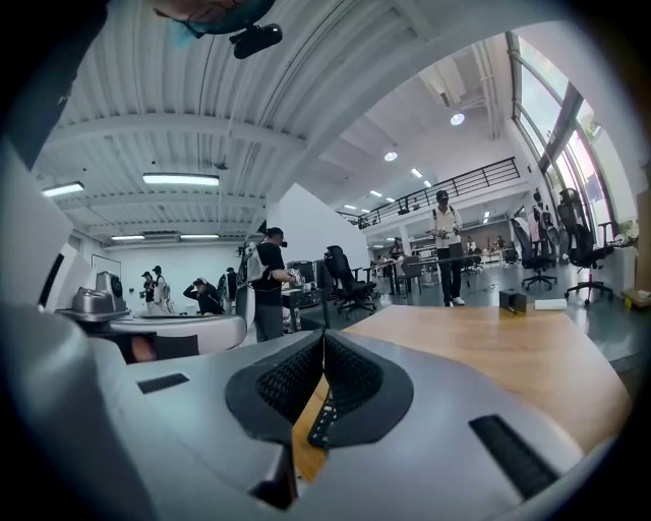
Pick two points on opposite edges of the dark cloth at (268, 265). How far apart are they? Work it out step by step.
True size ≈ 60.9 cm
Edges: (265, 305), (270, 243)
Apparent size = √((270 - 265)² + (305 - 243)²) = 62 px
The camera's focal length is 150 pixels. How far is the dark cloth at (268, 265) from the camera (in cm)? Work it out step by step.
Depth = focal length · true size / apparent size = 150 · 60.9 / 62 = 147.3 cm
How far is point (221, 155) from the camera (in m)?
1.818
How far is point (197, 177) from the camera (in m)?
1.713
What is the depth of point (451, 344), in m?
0.420
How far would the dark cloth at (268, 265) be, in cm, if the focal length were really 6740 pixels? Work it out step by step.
Depth = focal length · true size / apparent size = 6740 · 60.9 / 62 = 6620.4 cm
